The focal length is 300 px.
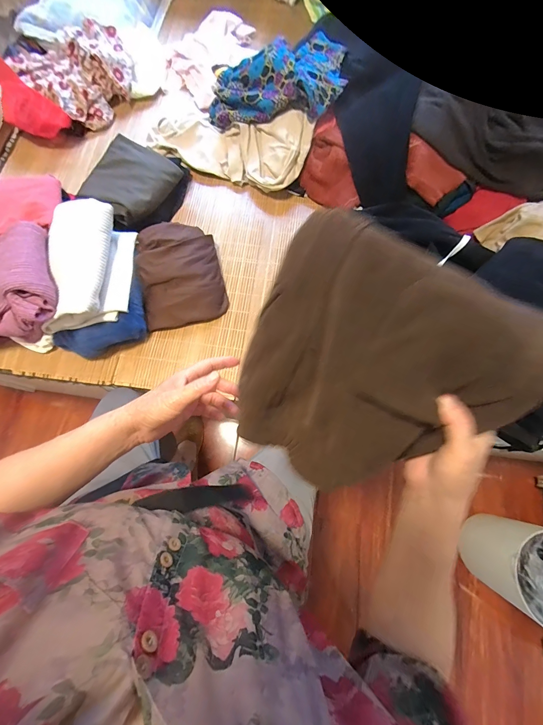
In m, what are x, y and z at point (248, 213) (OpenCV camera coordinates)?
(-0.062, -0.409, 0.811)

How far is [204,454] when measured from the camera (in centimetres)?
105.1

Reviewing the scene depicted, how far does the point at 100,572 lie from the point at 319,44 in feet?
4.062

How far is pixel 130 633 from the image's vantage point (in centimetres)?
20.0

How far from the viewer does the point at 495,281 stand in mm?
568

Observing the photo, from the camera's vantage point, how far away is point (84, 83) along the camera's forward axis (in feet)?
2.787

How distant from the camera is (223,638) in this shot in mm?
230

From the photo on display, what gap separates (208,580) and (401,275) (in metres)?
0.318

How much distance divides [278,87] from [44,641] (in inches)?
40.48

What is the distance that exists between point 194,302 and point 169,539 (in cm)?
54.0

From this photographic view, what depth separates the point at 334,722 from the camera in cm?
21.3

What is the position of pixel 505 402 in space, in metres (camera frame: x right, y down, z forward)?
(0.197, 0.034, 0.249)

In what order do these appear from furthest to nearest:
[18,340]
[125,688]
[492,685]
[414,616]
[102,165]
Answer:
[492,685]
[102,165]
[18,340]
[414,616]
[125,688]

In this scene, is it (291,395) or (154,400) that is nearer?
(291,395)

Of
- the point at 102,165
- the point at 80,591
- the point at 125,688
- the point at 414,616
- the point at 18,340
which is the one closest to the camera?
the point at 125,688

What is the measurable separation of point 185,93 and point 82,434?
1.142m

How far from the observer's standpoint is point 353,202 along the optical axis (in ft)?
2.490

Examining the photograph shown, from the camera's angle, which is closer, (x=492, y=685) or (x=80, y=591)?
(x=80, y=591)

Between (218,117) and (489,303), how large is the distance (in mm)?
913

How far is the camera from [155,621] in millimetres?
217

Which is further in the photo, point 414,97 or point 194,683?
point 414,97

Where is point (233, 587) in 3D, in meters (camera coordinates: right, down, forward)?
(-0.035, 0.205, 0.270)

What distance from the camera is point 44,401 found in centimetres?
115.7
